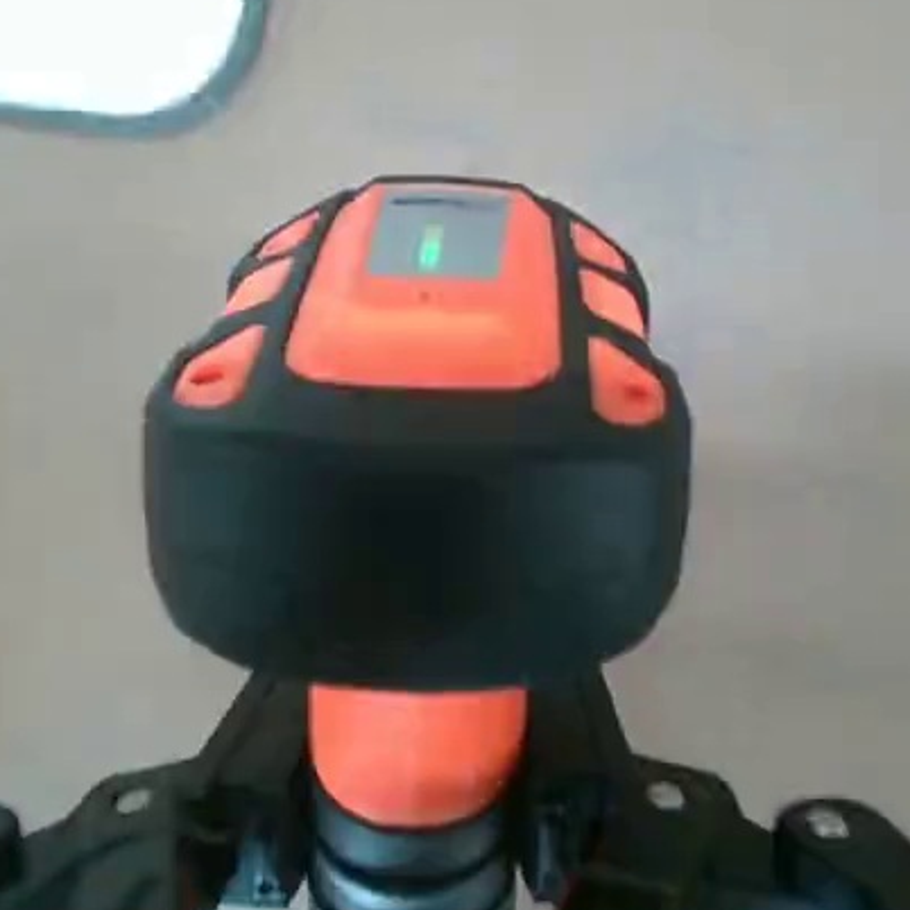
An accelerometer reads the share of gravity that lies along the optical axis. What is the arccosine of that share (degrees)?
9°
